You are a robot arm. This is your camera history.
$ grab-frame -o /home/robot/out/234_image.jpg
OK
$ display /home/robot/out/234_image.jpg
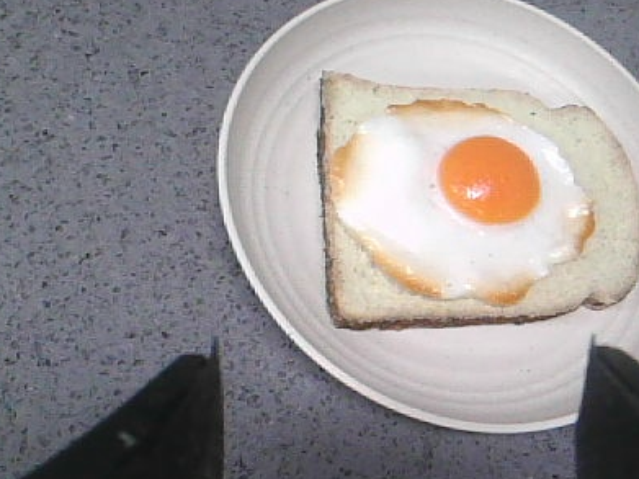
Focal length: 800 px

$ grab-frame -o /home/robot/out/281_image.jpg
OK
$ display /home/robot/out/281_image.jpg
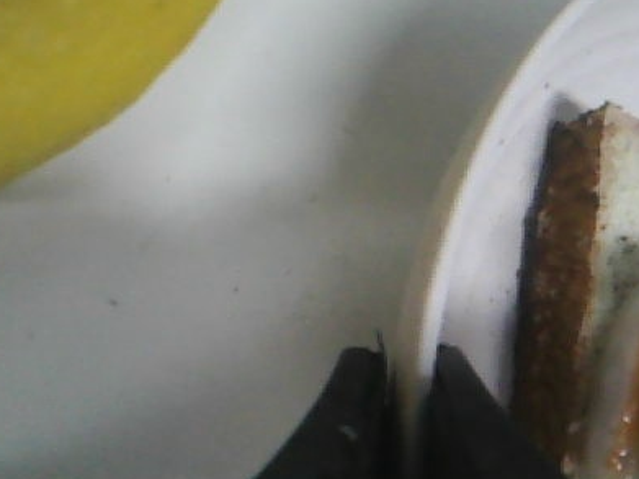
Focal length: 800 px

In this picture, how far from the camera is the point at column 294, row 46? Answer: 7.0 inches
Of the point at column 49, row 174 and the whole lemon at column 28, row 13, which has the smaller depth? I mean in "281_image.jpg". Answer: the whole lemon at column 28, row 13
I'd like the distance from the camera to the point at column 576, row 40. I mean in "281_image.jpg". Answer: 6.3 inches
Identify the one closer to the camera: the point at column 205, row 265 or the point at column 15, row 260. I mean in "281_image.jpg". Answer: the point at column 15, row 260
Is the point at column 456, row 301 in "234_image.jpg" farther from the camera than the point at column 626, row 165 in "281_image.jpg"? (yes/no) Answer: yes
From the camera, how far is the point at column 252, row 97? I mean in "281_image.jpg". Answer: 6.6 inches
